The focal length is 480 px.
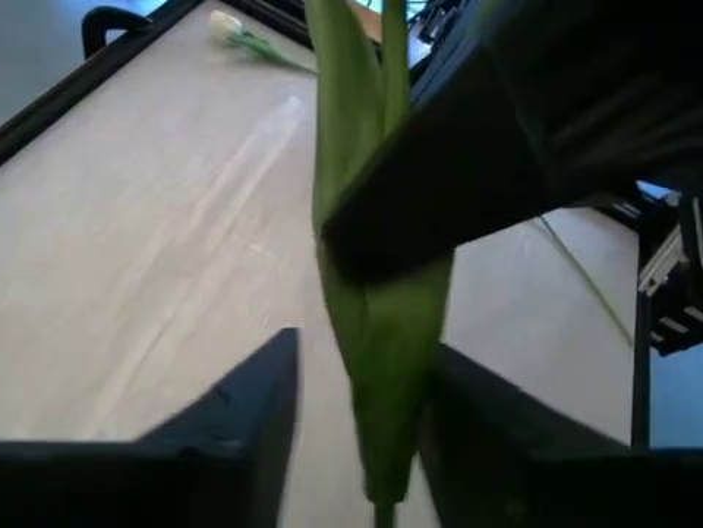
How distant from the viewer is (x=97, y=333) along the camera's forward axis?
0.407 metres

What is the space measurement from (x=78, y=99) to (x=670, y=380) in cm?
78.3

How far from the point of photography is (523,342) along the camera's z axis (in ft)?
1.849

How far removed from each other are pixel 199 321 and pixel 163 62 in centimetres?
35.8

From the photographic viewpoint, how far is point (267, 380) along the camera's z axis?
77 millimetres

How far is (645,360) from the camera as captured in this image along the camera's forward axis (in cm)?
61.0

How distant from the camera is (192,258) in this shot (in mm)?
472

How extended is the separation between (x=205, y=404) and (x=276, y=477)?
0.023 m

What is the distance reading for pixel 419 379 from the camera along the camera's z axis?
0.089m

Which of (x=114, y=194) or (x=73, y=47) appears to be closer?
(x=114, y=194)

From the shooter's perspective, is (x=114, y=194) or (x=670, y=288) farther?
(x=670, y=288)

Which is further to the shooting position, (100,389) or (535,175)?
(100,389)

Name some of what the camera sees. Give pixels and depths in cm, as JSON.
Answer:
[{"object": "long green stem", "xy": [366, 294], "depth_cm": 9.3}]

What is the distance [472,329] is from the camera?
549 millimetres

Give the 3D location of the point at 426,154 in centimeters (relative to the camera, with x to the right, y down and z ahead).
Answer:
(1.3, -1.9, 8.3)

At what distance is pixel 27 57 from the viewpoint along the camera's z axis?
1605 millimetres

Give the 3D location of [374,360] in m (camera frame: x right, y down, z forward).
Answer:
(0.004, 0.018, 0.089)

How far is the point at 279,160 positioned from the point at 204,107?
0.115 metres
